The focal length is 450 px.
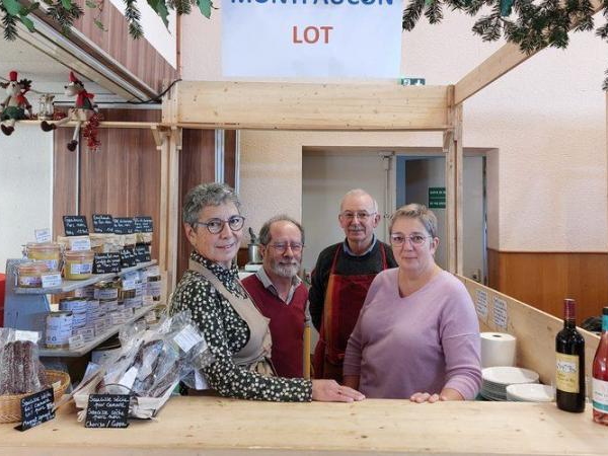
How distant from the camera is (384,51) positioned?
1373mm

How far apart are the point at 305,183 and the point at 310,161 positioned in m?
0.25

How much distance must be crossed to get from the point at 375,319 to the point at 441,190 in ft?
11.3

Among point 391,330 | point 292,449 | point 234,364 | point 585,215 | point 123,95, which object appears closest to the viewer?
point 292,449

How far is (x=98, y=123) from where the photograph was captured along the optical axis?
3.35 metres

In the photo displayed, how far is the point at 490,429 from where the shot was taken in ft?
3.33

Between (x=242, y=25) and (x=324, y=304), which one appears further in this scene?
(x=324, y=304)

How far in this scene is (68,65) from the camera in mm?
3020

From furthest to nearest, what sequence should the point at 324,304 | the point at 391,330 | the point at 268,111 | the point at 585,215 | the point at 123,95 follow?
the point at 585,215 → the point at 123,95 → the point at 268,111 → the point at 324,304 → the point at 391,330

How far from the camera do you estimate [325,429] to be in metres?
1.00

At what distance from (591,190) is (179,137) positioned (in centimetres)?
413

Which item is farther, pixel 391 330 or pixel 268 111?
pixel 268 111

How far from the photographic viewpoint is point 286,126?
3166 millimetres

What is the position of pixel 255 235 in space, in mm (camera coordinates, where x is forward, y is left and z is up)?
(4448, 478, -76)

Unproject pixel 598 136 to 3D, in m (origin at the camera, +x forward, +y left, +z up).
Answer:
(4.59, -3.05, 0.95)

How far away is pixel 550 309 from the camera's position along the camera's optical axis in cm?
456

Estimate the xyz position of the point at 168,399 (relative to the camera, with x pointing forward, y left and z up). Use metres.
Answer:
(1.16, 0.35, -0.45)

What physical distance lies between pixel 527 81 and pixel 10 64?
15.4 feet

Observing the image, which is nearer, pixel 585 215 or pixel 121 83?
pixel 121 83

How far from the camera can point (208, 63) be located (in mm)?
4729

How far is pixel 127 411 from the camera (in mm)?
1014

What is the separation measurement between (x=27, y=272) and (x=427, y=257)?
1.60 meters

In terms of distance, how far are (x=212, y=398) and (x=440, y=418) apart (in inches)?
22.9
